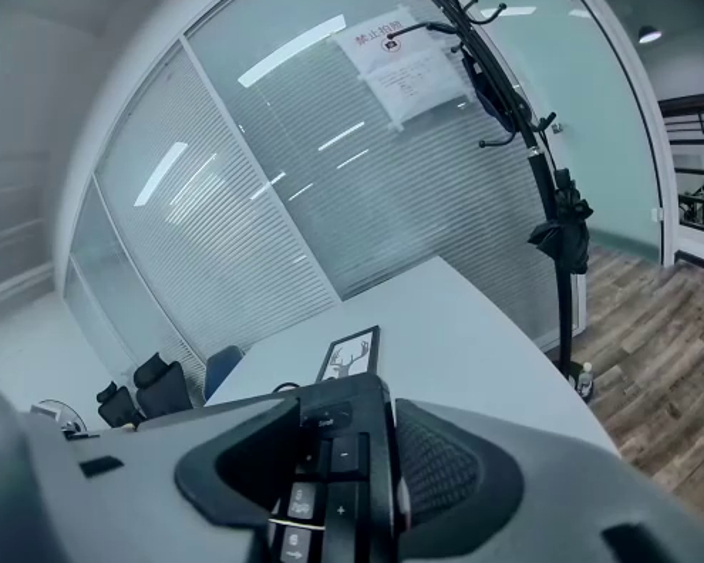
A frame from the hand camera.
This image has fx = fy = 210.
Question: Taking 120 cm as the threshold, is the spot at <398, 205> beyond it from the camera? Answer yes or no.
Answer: no

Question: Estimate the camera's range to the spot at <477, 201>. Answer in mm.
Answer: 718 mm

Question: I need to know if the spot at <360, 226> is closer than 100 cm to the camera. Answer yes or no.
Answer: yes

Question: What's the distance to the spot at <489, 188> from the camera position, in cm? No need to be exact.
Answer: 69 cm

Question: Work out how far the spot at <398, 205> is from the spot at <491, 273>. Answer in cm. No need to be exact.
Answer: 47 cm

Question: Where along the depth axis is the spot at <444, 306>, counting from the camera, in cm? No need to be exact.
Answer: 48 cm

